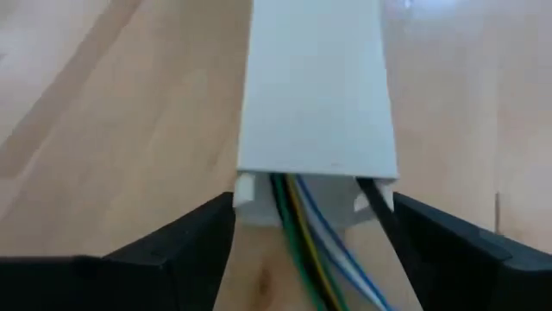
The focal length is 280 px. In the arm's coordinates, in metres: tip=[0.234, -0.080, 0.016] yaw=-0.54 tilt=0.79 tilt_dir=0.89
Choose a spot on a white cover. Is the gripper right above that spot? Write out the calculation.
White cover: at (318, 86)
Where the gripper would land: (304, 207)
Error right in the image ≈ -0.001 m
Error up in the image ≈ 0.033 m
Image right, in the arm's axes = (cos(yaw), sin(yaw)) = (cos(-0.54), sin(-0.54)) = (0.858, -0.514)
Image up, in the arm's axes = (-sin(yaw), cos(yaw)) = (0.514, 0.858)
Move = error right * image right + error up * image up = -0.001 * (0.858, -0.514) + 0.033 * (0.514, 0.858) = (0.016, 0.029) m
Target = tip + move = (0.234, -0.080) + (0.016, 0.029) = (0.250, -0.051) m
Distance to move = sqrt(0.016^2 + 0.029^2) = 0.033 m
Lined up (within 0.02 m)? 0.033 >= 0.02, so no
